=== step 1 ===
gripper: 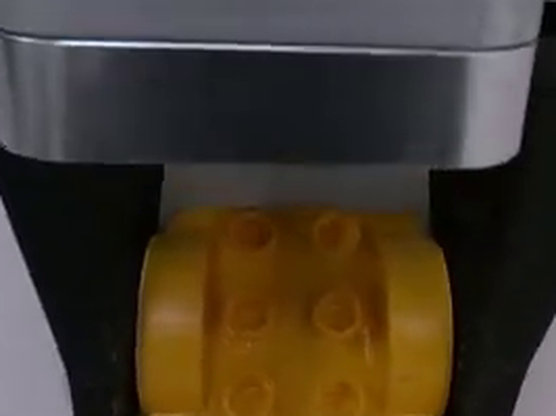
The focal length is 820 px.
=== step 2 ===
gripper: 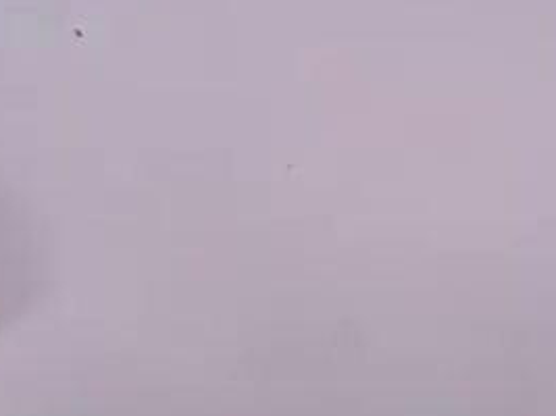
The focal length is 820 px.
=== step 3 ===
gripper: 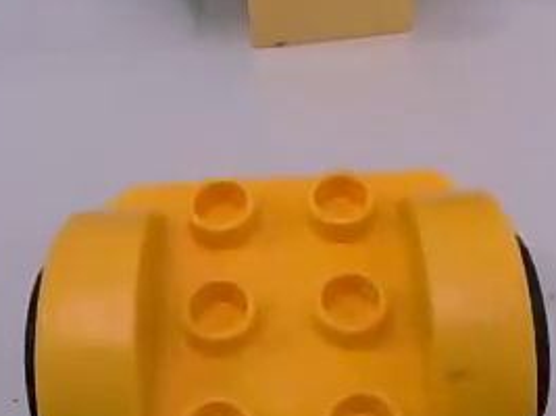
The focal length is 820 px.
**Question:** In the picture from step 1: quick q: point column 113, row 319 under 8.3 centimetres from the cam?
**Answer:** no

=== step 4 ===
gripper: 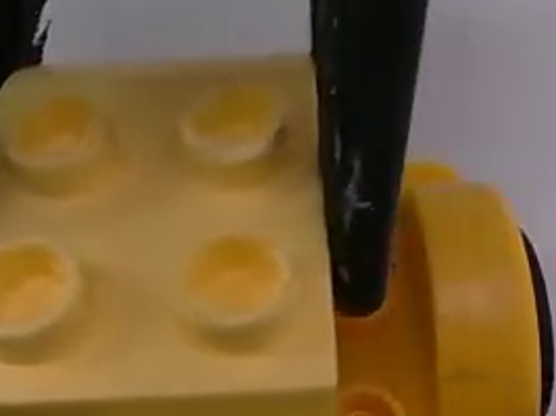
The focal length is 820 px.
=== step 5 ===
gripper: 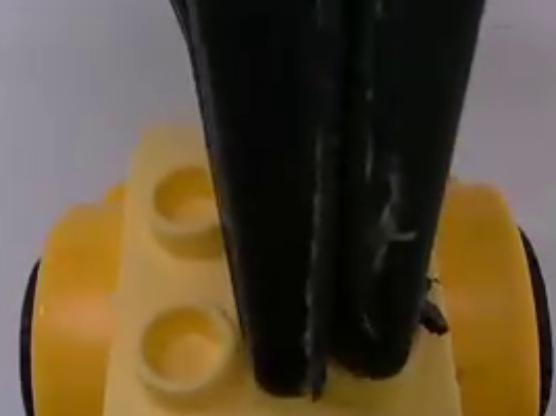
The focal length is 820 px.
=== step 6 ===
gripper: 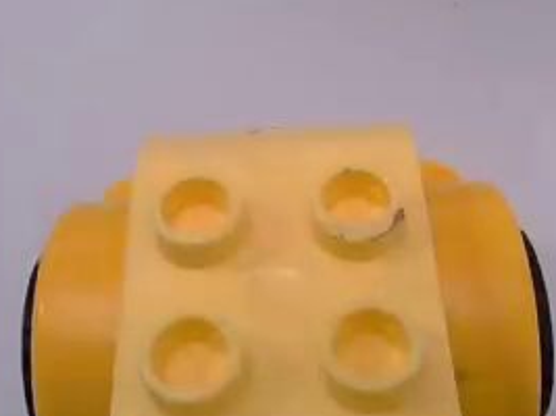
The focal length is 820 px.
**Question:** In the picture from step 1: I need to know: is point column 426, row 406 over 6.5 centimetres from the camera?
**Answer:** yes

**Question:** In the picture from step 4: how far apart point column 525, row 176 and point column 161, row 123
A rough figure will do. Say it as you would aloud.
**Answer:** eight centimetres

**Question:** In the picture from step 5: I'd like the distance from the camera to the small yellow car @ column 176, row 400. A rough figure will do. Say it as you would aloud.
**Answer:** seven centimetres

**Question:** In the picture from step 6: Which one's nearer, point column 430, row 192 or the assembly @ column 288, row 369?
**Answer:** the assembly @ column 288, row 369

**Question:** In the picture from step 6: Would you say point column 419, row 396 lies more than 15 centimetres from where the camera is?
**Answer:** no

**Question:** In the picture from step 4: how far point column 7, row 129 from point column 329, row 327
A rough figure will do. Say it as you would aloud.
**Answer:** four centimetres

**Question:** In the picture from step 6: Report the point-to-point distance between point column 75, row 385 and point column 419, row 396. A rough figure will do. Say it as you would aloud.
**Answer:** four centimetres

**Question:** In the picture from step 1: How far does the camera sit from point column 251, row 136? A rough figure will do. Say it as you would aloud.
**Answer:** eight centimetres

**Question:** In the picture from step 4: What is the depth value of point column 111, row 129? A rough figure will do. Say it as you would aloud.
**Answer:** eight centimetres

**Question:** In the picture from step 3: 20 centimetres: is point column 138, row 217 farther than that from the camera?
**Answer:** no

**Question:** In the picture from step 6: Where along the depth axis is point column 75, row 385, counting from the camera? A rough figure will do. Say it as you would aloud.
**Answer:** eight centimetres

